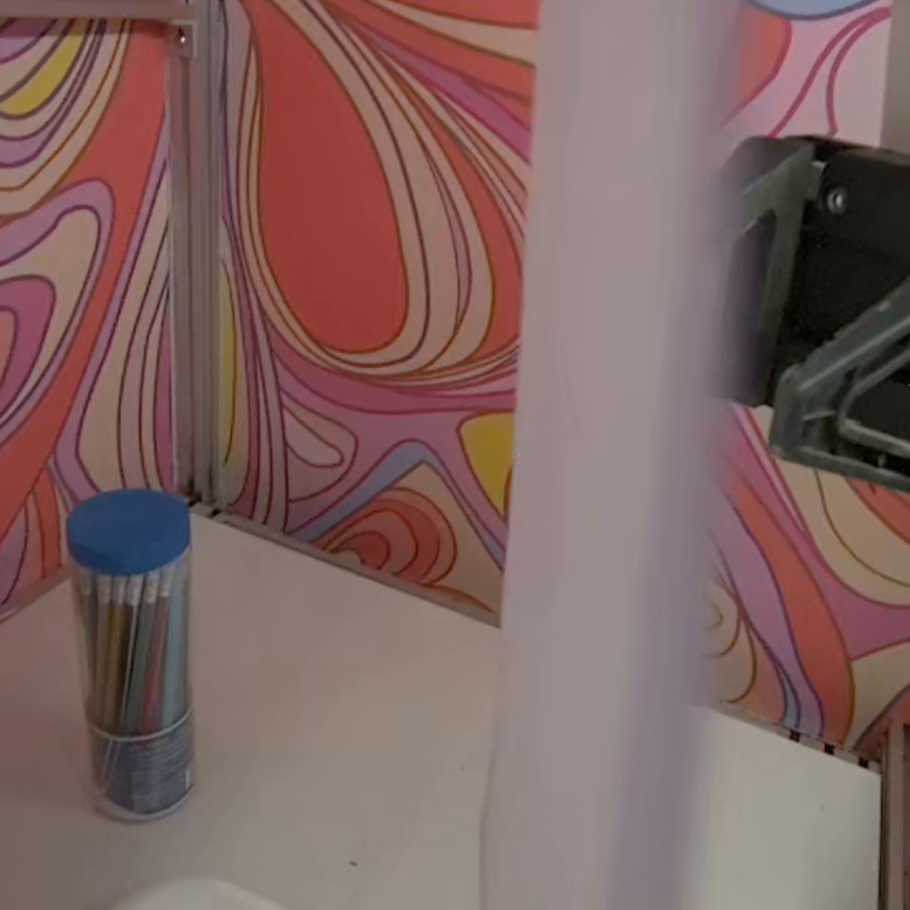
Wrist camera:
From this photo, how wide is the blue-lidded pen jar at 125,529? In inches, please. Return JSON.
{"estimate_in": 2.4}

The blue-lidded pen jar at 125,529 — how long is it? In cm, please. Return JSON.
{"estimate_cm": 21.4}

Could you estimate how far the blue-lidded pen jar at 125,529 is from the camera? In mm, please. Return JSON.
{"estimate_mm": 537}

